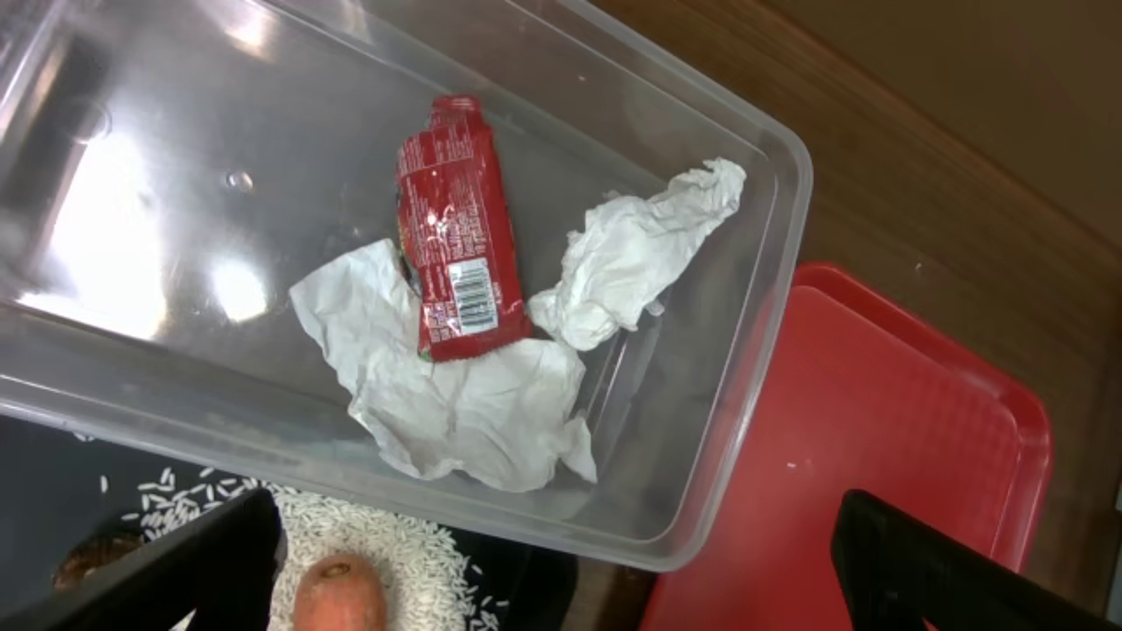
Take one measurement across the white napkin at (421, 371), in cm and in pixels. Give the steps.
Actual span ≈ 16.3 cm
Endpoints: (292, 294), (594, 475)
Span in the image = sqrt((594 - 292)^2 + (475 - 294)^2) = 352 px
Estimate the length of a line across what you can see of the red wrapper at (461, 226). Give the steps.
Actual span ≈ 4.7 cm
Endpoints: (402, 238), (507, 217)
Span in the image = sqrt((507 - 402)^2 + (238 - 217)^2) = 107 px
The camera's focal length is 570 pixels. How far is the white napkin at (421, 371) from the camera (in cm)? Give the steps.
Distance from the camera = focal length * actual span / span in the image = 570 * 16.3 / 352 = 26.4 cm
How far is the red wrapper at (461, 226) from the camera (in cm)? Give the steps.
Distance from the camera = focal length * actual span / span in the image = 570 * 4.7 / 107 = 25.0 cm
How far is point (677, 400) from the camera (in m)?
0.269
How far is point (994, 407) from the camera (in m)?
0.431
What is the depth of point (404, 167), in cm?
25.1
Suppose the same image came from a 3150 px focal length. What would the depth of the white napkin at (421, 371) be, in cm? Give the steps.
Distance from the camera = focal length * actual span / span in the image = 3150 * 16.3 / 352 = 145.9 cm
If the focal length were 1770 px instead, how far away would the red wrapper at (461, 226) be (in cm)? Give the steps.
Distance from the camera = focal length * actual span / span in the image = 1770 * 4.7 / 107 = 77.7 cm
